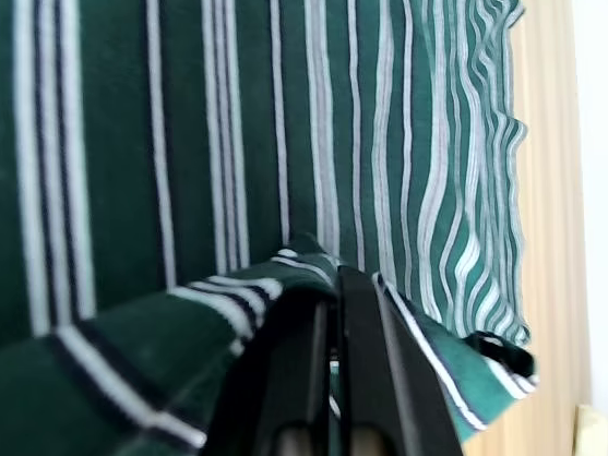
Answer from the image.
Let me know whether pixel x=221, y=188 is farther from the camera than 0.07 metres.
yes
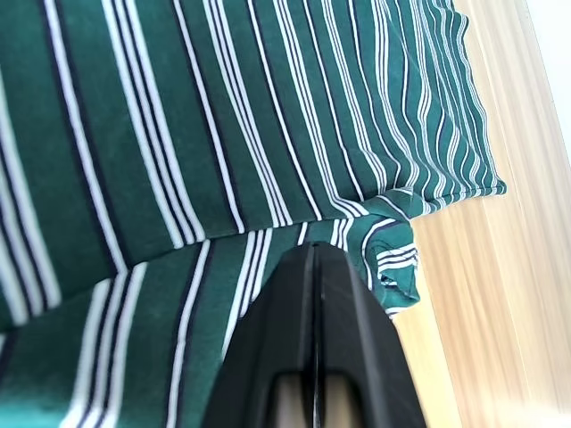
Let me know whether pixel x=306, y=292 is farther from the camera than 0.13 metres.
no
